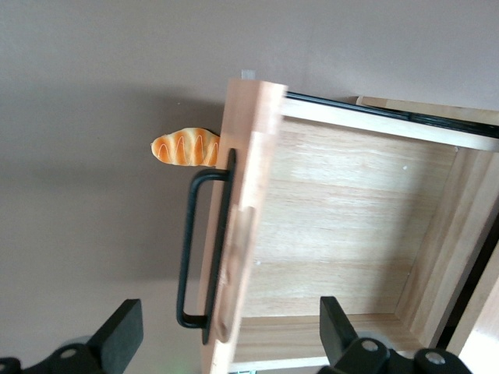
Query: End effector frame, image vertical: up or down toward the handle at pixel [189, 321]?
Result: down
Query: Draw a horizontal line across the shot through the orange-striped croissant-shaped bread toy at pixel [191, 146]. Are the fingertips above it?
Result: no
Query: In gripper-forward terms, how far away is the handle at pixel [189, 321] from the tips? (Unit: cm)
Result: 12.3
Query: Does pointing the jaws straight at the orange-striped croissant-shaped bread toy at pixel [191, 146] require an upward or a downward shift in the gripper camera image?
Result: up
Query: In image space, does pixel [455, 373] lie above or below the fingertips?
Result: below
